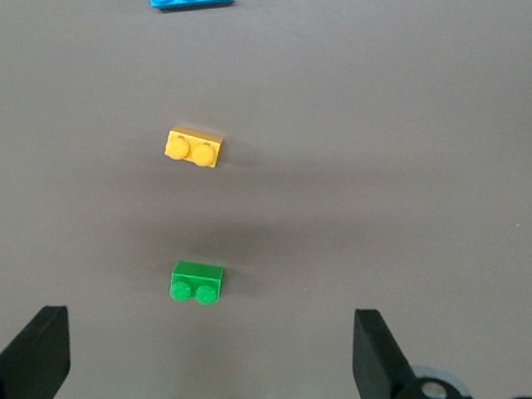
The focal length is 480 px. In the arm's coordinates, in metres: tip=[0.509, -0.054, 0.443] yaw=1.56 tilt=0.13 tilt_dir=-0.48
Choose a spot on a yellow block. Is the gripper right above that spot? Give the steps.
Yellow block: at (192, 146)
Where the gripper would land: (257, 112)
Gap right in the image ≈ -0.076 m
Gap up in the image ≈ -0.033 m
Image right, in the arm's axes = (cos(yaw), sin(yaw)) = (cos(1.56), sin(1.56)) = (0.011, 1.000)
Image up, in the arm's axes = (-sin(yaw), cos(yaw)) = (-1.000, 0.011)
Move = gap right * image right + gap up * image up = -0.076 * (0.011, 1.000) + (-0.033) * (-1.000, 0.011) = (0.032, -0.076) m
New position = tip + move = (0.509, -0.054) + (0.032, -0.076) = (0.541, -0.130) m
Length of the move = sqrt(0.032^2 + (-0.076)^2) = 0.082 m
Lined up (within 0.02 m)? 0.082 >= 0.02, so no
